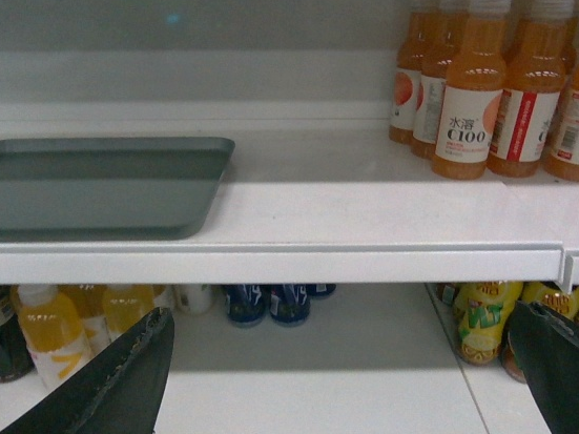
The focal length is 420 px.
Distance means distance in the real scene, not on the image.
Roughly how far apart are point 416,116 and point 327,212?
225 millimetres

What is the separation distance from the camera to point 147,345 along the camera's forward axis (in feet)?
0.276

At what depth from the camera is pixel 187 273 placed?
38.2cm

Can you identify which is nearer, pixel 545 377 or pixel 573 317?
pixel 545 377

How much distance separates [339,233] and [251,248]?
8.4cm

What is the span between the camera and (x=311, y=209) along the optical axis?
44.3 centimetres

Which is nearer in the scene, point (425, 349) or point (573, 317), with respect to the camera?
point (573, 317)

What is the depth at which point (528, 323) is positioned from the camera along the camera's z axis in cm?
9.2

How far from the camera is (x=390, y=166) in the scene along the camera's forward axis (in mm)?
552

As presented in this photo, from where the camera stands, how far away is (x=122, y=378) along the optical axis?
0.076 metres

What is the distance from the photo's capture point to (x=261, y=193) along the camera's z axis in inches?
18.73

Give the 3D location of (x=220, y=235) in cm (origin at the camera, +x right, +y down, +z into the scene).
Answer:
(-6.4, 1.8, 39.7)

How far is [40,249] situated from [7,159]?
0.883 feet

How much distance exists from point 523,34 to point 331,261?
35.5 centimetres

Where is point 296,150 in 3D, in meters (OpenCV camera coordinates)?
(0.011, -0.095, 0.604)

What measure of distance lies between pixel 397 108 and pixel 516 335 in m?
0.554

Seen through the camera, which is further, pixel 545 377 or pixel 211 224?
pixel 211 224

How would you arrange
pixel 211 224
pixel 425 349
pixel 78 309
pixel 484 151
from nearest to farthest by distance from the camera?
pixel 211 224, pixel 484 151, pixel 78 309, pixel 425 349

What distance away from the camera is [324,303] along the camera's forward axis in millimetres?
751

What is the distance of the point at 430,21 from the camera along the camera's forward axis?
546 millimetres

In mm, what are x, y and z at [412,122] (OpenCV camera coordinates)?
(176, -135, 595)

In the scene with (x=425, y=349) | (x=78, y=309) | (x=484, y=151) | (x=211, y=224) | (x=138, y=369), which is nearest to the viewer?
(x=138, y=369)

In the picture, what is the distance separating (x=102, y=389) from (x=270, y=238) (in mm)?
323
